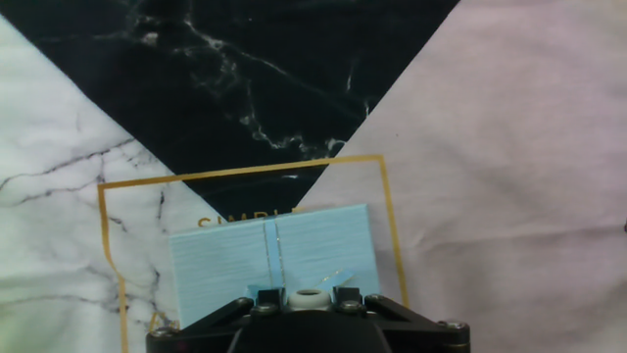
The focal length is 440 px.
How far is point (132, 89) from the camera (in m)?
0.40
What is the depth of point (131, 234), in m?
0.40
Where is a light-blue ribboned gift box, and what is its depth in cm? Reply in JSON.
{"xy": [301, 250], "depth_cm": 34.7}
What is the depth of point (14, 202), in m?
0.39
